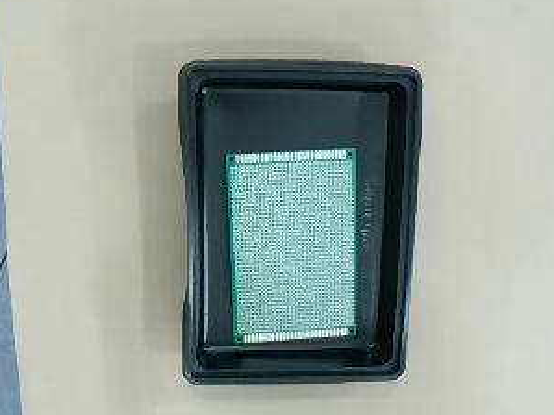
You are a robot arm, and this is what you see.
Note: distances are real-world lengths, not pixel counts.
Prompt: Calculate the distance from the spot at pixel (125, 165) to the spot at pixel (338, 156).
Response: 12.9 centimetres

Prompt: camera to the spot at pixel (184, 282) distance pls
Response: 40.9 centimetres

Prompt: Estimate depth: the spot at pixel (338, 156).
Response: 41.0 centimetres

